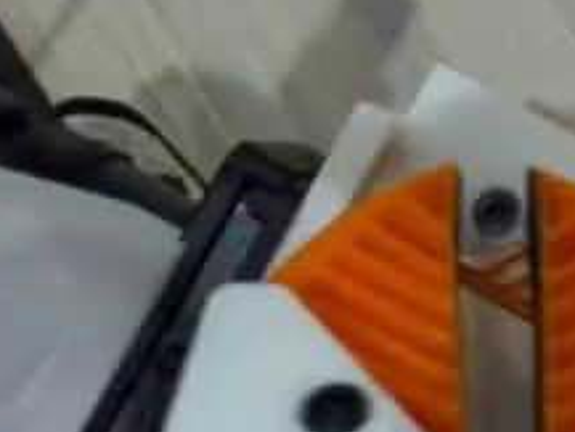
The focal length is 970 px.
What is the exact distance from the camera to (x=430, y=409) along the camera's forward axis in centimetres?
12.0

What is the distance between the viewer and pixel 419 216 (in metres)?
0.162

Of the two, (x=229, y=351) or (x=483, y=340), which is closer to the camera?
(x=229, y=351)

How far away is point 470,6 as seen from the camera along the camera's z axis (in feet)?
1.233

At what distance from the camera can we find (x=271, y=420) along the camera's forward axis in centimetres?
12.1

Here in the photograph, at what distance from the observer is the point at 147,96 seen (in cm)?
42.3

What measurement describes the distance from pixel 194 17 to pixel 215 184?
223 mm

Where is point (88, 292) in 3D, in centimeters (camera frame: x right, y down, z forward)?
(-3.7, 1.4, 19.9)

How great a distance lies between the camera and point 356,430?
4.70 inches

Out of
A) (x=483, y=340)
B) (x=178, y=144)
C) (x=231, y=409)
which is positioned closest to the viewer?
(x=231, y=409)

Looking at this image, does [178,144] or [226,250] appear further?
[178,144]

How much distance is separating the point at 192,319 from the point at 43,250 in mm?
33

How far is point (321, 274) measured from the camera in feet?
0.485

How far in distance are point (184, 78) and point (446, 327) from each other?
11.75 inches

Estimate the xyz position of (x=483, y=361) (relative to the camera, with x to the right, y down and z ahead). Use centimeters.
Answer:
(7.8, 5.8, 38.4)

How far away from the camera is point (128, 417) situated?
208mm

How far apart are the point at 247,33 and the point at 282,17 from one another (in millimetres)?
16
